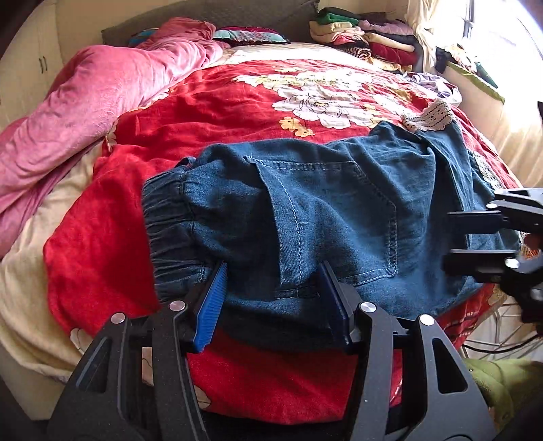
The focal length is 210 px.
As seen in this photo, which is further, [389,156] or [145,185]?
[389,156]

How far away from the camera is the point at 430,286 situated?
12.0cm

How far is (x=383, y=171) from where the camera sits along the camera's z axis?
15.5cm

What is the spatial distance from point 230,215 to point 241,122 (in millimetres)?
194

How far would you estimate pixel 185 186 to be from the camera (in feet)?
0.38

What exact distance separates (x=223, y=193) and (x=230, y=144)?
0.05 metres

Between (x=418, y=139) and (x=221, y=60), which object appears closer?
(x=418, y=139)

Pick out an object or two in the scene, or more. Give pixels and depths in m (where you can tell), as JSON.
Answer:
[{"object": "red floral blanket", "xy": [237, 101], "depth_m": 0.278}, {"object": "lace-trimmed hem", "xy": [427, 115]}]

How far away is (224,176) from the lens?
0.12 m

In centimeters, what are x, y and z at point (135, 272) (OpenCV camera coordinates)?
(-10.9, 4.5, 13.8)

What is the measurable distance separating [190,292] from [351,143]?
176 mm

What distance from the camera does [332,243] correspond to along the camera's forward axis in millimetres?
122

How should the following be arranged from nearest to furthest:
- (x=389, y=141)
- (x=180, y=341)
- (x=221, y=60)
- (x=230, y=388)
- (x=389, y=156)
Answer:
(x=180, y=341) → (x=230, y=388) → (x=389, y=156) → (x=389, y=141) → (x=221, y=60)

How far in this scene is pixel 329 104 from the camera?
29.6 cm

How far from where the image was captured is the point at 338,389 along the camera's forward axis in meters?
0.09

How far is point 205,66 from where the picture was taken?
603mm

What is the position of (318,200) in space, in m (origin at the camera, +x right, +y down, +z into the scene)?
(0.032, -0.010, 0.136)

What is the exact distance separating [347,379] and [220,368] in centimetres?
8.0
